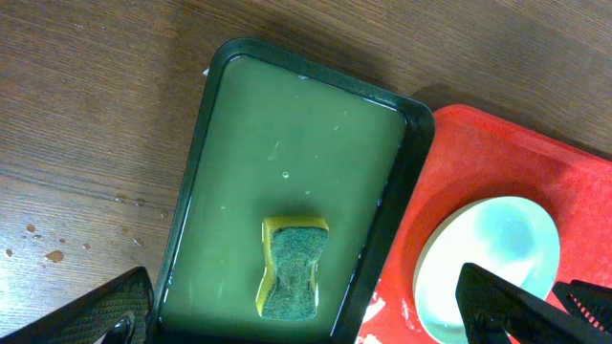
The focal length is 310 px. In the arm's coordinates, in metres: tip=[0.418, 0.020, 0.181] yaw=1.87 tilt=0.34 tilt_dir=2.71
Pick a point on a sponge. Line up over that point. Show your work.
Sponge: pixel (296, 235)
Spot straight below the gripper: (257, 168)
Gap right in the image ≈ 0.031 m
Gap up in the image ≈ -0.055 m
Image right, in the arm's axes = (cos(yaw), sin(yaw)) = (cos(1.87), sin(1.87)) = (-0.295, 0.956)
Image up, in the arm's axes = (-sin(yaw), cos(yaw)) = (-0.956, -0.295)
Move = gap right · image right + gap up · image up = 0.031 · (-0.295, 0.956) + (-0.055) · (-0.956, -0.295) = (0.043, 0.046) m
Goal = tip + move = (0.418, 0.020) + (0.043, 0.046) = (0.461, 0.066) m
Distance to move = √(0.043² + 0.046²) = 0.063 m
Already lined up (within 0.02 m)? 0.063 ≥ 0.02, so no
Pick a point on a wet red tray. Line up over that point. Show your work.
Wet red tray: pixel (491, 159)
Spot straight below the gripper: (257, 168)
Gap right in the image ≈ 0.250 m
Gap up in the image ≈ 0.001 m
Image right, in the arm's axes = (cos(yaw), sin(yaw)) = (cos(1.87), sin(1.87)) = (-0.295, 0.956)
Image up, in the arm's axes = (-sin(yaw), cos(yaw)) = (-0.956, -0.295)
Move = gap right · image right + gap up · image up = 0.250 · (-0.295, 0.956) + 0.001 · (-0.956, -0.295) = (-0.075, 0.239) m
Goal = tip + move = (0.418, 0.020) + (-0.075, 0.239) = (0.343, 0.259) m
Distance to move = √((-0.075)² + 0.239²) = 0.250 m
Already lined up (within 0.02 m)? 0.250 ≥ 0.02, so no
